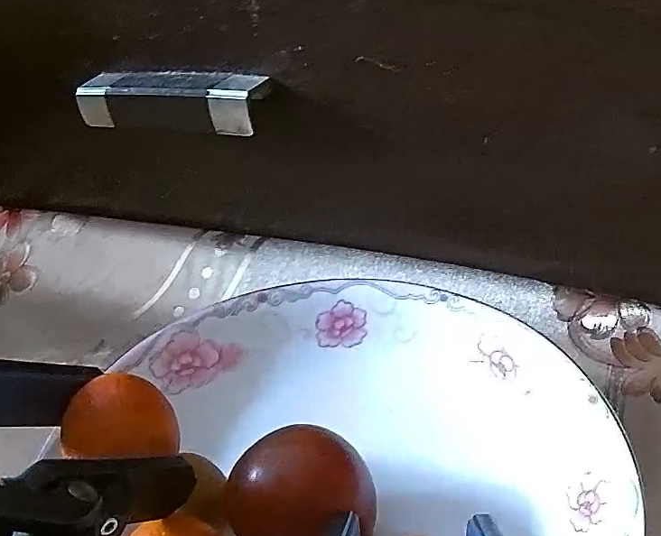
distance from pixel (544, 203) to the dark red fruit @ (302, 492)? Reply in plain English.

Around 0.15 m, point to point.

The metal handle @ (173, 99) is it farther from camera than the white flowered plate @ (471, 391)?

Yes.

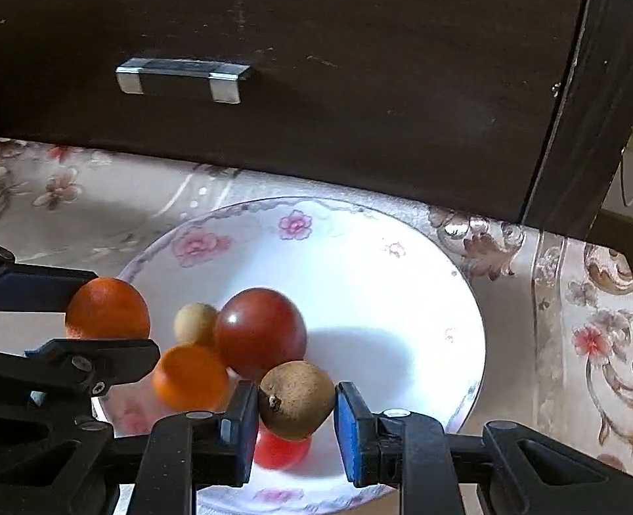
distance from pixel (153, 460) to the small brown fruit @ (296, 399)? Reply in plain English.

Around 0.06 m, point to point.

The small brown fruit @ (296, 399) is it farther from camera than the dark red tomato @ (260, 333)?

No.

